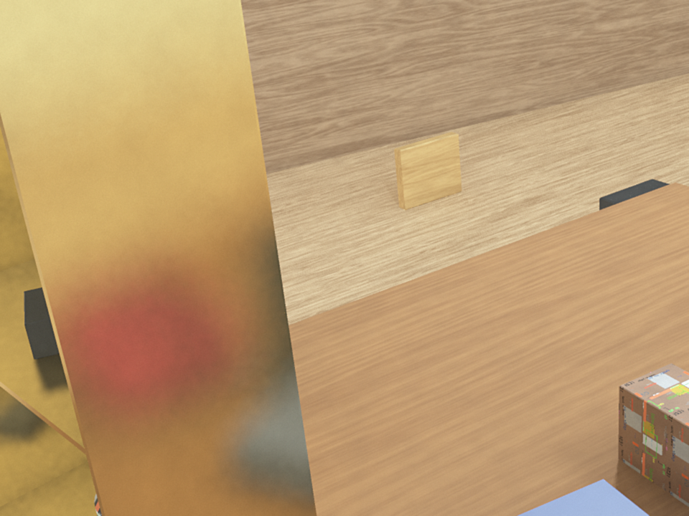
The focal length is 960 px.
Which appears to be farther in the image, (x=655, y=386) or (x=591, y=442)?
(x=591, y=442)

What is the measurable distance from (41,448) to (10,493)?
51mm

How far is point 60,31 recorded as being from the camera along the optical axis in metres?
0.516

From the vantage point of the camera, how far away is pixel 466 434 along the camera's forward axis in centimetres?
96.7

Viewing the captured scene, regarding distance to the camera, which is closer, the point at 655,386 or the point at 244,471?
the point at 244,471

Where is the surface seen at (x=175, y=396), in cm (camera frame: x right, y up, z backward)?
(-11.0, -9.1, -62.7)

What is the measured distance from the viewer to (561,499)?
31.34 inches

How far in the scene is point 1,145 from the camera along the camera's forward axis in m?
0.846

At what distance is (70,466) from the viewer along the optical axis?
38.36 inches

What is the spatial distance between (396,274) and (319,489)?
221.3 centimetres

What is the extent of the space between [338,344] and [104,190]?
63.9cm

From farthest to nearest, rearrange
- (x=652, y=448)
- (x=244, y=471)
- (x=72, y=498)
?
(x=72, y=498)
(x=652, y=448)
(x=244, y=471)

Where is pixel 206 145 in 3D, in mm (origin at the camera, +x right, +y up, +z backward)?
(-86, 70, -596)

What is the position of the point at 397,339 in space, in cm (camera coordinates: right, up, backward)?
(6.4, -9.8, -116.0)

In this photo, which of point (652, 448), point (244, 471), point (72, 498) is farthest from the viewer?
point (72, 498)

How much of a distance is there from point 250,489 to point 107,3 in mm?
354

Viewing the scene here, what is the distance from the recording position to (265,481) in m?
0.702

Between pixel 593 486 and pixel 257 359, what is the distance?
0.327m

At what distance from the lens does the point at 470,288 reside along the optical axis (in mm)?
1264

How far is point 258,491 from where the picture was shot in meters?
0.699

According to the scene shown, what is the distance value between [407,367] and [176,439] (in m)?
0.497

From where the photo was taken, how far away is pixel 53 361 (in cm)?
70.5
